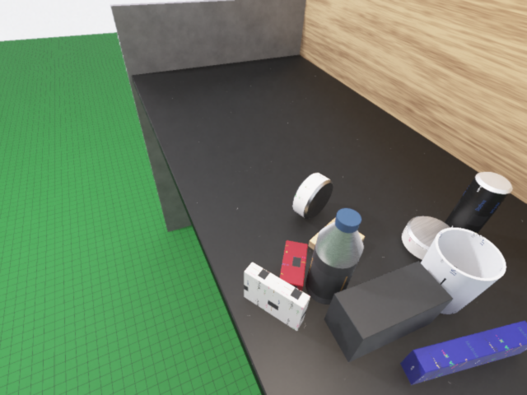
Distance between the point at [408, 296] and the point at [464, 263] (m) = 0.149
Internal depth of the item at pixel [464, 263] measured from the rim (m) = 0.097
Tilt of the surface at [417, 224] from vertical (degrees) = 89
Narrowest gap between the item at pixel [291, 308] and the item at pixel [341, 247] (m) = 0.038
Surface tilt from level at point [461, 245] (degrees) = 87
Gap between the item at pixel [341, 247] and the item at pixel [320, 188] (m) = 0.096
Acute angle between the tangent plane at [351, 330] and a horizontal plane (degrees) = 90
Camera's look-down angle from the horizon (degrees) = 43
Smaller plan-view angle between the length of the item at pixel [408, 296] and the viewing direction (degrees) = 65
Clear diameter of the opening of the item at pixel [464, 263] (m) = 0.082
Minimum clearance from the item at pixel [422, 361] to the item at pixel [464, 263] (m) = 0.042
